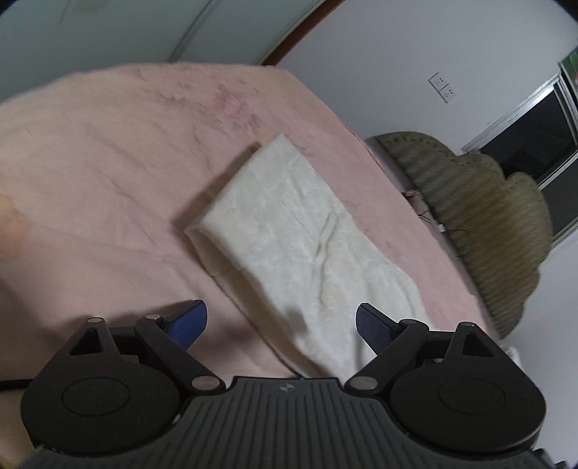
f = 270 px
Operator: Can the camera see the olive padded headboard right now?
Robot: Yes.
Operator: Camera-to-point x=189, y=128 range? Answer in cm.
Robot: The depth is 20.7 cm.
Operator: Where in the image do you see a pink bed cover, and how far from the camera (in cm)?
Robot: x=108, y=173, 13.7 cm
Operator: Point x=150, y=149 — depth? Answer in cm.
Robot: It's roughly 16.8 cm from the lens.
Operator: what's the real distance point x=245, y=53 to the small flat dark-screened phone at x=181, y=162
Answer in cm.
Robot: No small flat dark-screened phone in view, so I can't say.
